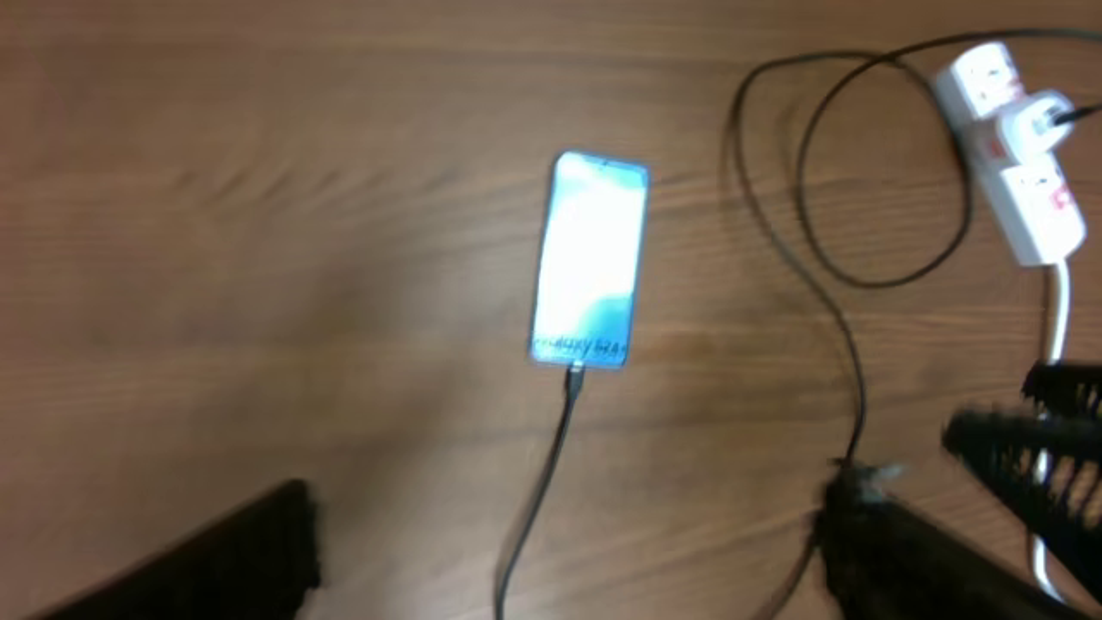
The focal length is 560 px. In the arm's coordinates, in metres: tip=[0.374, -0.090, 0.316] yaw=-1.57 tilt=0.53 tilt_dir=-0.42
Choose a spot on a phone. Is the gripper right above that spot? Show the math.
Phone: at (588, 278)
Spot straight below the gripper: (445, 367)
Offset right in the image ≈ 0.105 m
Offset up in the image ≈ 0.068 m
Image right, in the arm's axes = (cos(yaw), sin(yaw)) = (cos(-1.57), sin(-1.57)) = (0.001, -1.000)
Image up, in the arm's axes = (-sin(yaw), cos(yaw)) = (1.000, 0.001)
Move = offset right · image right + offset up · image up = 0.105 · (0.001, -1.000) + 0.068 · (1.000, 0.001) = (0.068, -0.105) m
Goal = tip + move = (0.374, -0.090) + (0.068, -0.105) = (0.442, -0.195) m
Distance to move = √(0.068² + (-0.105)²) = 0.125 m
Lined up (within 0.02 m)? 0.125 ≥ 0.02, so no
